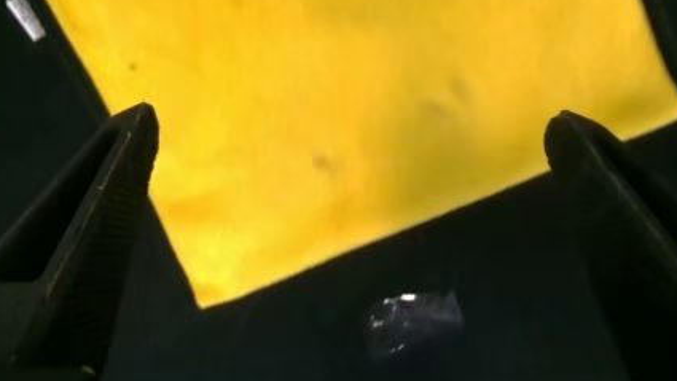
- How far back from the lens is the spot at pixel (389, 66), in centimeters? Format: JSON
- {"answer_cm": 27}
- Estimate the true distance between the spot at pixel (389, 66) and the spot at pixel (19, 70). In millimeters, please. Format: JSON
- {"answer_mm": 213}
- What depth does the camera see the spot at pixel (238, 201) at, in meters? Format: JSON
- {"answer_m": 0.29}
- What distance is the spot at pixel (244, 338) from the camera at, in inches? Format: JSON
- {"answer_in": 12}
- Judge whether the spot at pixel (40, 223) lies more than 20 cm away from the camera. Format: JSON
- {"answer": false}
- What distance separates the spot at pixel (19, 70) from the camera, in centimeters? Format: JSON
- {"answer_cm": 28}
